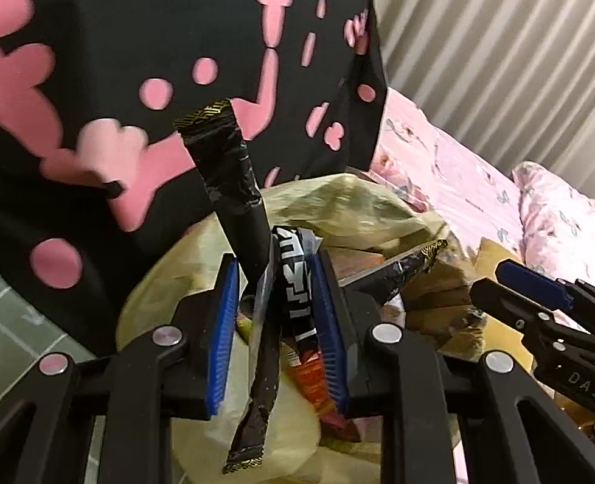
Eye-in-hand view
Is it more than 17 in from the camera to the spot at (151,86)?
nope
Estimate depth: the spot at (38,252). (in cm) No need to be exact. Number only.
21
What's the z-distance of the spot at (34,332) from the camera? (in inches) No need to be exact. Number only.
7
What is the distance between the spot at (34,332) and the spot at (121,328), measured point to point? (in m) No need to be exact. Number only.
0.06
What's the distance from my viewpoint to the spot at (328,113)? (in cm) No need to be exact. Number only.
73
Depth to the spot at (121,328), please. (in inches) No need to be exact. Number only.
9
